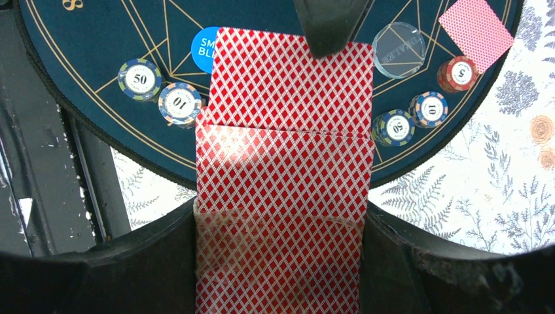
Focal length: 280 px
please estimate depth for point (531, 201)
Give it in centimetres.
Close to 36.9 centimeters.
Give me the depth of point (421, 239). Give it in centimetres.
Around 8.0 centimeters.
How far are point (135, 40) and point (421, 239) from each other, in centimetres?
31.9 centimeters
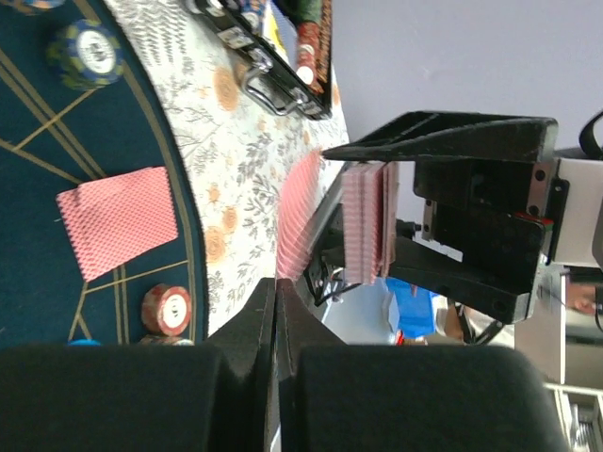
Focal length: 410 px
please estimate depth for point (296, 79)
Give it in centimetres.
Close to 51.0 centimeters.
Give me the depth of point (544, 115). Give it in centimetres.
Around 75.2 centimeters.
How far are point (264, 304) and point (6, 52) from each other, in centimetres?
23.4 centimeters
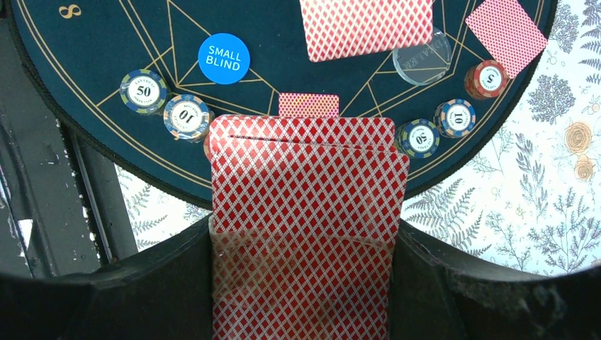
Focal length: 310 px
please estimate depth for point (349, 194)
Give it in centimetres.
Close to 10.4 centimeters.
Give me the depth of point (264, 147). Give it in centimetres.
Around 10.1 centimeters.
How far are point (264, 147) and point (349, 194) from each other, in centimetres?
3.2 centimeters
